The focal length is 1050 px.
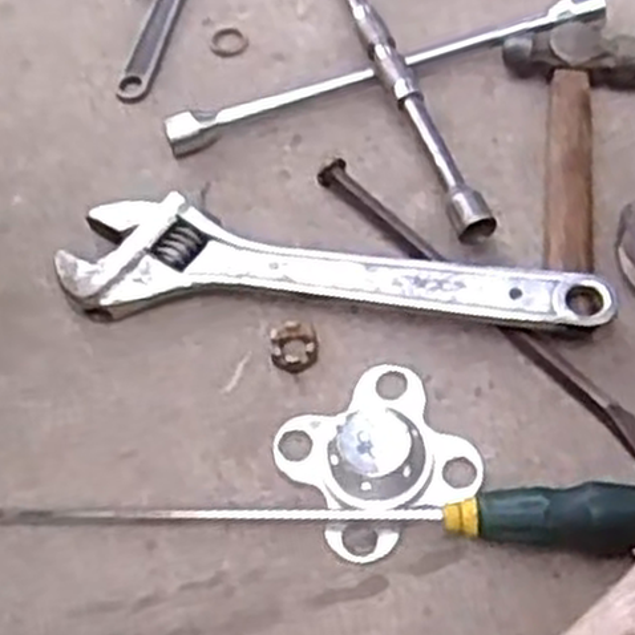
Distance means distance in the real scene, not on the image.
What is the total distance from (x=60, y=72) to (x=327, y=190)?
0.24 meters

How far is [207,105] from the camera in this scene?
75.5 centimetres

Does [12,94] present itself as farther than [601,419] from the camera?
Yes

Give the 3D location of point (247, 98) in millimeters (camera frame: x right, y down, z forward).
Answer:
(-51, -159, 759)

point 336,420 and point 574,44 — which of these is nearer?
point 336,420

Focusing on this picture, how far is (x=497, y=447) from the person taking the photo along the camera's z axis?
63.1 cm

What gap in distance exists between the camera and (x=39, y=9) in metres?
0.84

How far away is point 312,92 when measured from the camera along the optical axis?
76.8cm

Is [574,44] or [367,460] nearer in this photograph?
[367,460]

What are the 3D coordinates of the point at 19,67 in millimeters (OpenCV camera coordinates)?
(-232, -195, 814)

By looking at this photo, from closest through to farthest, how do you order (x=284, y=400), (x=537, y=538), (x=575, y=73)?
(x=537, y=538)
(x=284, y=400)
(x=575, y=73)

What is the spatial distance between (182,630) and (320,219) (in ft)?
0.93

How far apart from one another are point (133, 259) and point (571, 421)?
29.8 cm

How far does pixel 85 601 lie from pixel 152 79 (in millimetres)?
388

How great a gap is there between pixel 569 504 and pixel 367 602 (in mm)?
125

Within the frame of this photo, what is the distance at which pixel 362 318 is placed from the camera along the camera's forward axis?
66.5cm

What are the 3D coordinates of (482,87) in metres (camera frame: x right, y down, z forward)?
(0.123, -0.171, 0.771)

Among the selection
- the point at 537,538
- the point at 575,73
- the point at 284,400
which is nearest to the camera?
the point at 537,538

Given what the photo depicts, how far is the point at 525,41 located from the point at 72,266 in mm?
360

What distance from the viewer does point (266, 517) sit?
0.61 meters

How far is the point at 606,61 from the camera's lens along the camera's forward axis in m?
0.74

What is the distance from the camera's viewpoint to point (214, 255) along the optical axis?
2.250 ft

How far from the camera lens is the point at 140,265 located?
2.244ft
